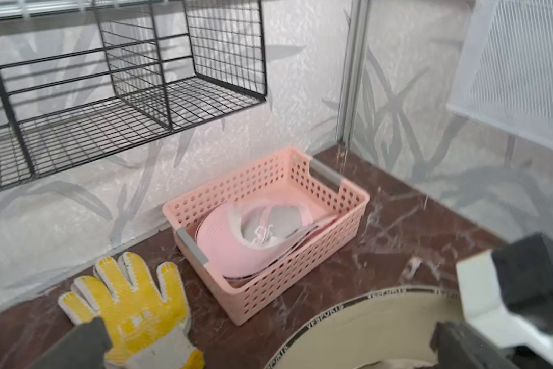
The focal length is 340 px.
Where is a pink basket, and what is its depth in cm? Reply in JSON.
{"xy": [286, 170], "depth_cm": 73.1}
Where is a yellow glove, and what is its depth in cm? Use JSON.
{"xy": [153, 353], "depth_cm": 43.5}
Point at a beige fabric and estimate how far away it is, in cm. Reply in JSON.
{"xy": [377, 345], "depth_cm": 21.9}
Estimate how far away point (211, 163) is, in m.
0.700
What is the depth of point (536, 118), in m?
0.564
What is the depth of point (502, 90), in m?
0.600
